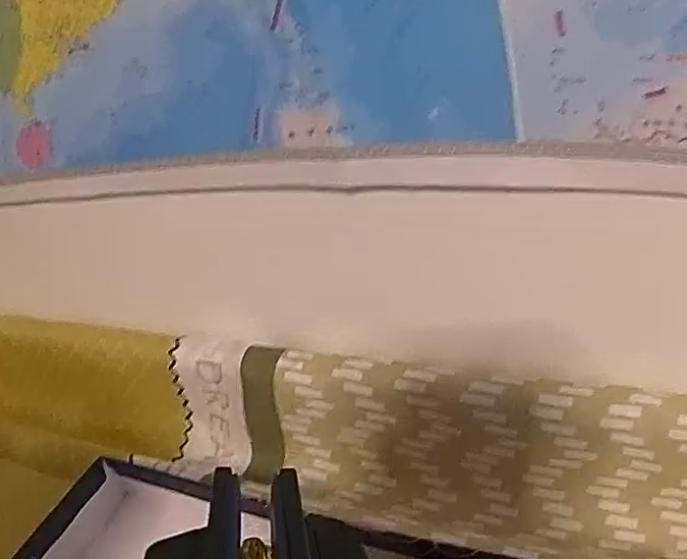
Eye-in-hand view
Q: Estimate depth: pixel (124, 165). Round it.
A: roughly 33 centimeters
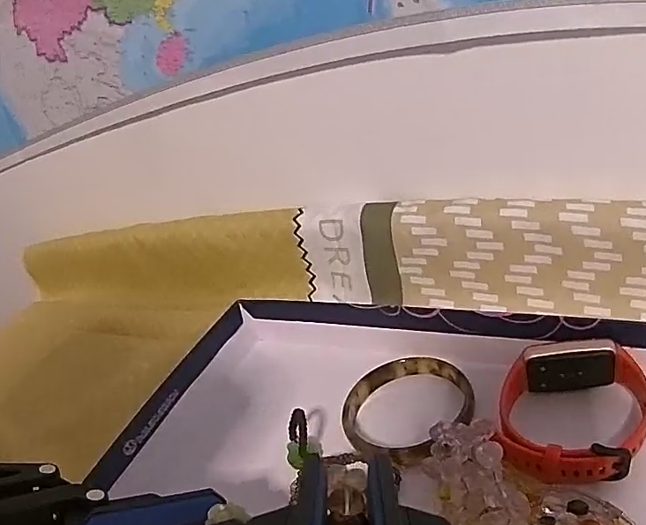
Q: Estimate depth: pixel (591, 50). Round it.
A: roughly 24 centimeters
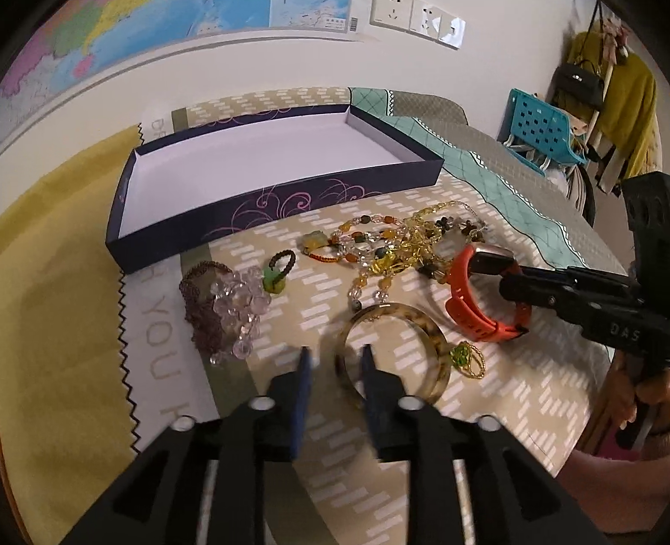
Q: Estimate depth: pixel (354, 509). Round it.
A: roughly 8 centimeters
